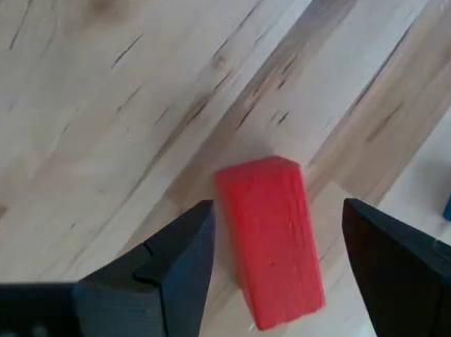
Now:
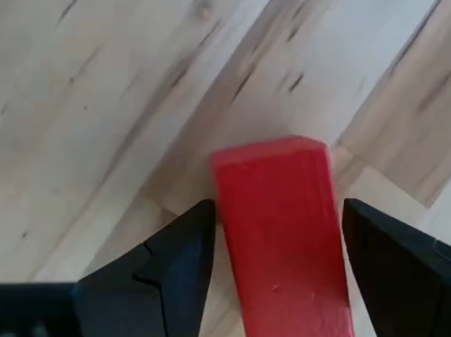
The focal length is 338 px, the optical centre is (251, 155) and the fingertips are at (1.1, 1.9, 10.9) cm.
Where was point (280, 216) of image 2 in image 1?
[273, 215]
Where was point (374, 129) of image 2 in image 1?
[336, 154]
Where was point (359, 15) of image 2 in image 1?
[328, 72]
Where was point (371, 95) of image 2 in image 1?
[334, 130]
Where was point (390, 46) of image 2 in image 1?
[349, 95]
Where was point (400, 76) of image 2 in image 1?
[355, 117]
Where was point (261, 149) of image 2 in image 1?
[259, 168]
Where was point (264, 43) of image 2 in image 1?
[261, 89]
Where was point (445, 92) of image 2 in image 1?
[385, 130]
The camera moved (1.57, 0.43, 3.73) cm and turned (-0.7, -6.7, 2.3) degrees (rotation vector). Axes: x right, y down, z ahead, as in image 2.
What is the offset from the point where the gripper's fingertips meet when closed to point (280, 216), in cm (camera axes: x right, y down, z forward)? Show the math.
In image 1: (273, 215)
Lens distortion: small
With the camera's turn undone = (273, 215) rotated by (0.7, 6.7, -2.3) degrees = (315, 210)
Shift in x = 315 - 280 = 35 px
Pixels from centre = 315 - 251 = 64 px
Depth = (focal length · move right - pixels from centre · move ahead) / shift = (338 · 1.57 - 64 · 3.73) / 35 = (530.66 - 238.72) / 35 = 291.94 / 35 = 8.3 cm
Right of the camera = (x - centre x) · depth / focal length = (280 - 251) · 8.3 / 338 = 0.7 cm
Down from the camera = (y - centre y) · depth / focal length = (216 - 155) · 8.3 / 338 = 1.5 cm
From the fingertips = (right, down, depth) - fingertips = (0.7, 1.5, 8.3) - (1.1, 1.9, 10.9) = (-0.4, -0.4, -2.6) cm
Between the fingers? maybe
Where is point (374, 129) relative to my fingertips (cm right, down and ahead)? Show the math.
In image 1: (336, 154)
Lens distortion: small
With the camera's turn undone = (336, 154) rotated by (0.7, 6.7, -2.3) degrees = (379, 145)
Shift in y = 145 - 129 = 16 px
Pixels from centre = 145 - 155 = -10 px
Depth = (focal length · move down - pixels from centre · move ahead) / shift = (338 · 0.43 - (-10) · 3.73) / 16 = (145.34 - (-37.3)) / 16 = 182.64 / 16 = 11.4 cm
Right of the camera = (x - centre x) · depth / focal length = (374 - 251) · 11.4 / 338 = 4.1 cm
Down from the camera = (y - centre y) · depth / focal length = (129 - 155) · 11.4 / 338 = -0.9 cm
From the fingertips = (right, down, depth) - fingertips = (4.1, -0.9, 11.4) - (1.1, 1.9, 10.9) = (3.0, -2.8, 0.5) cm
Between the fingers? no
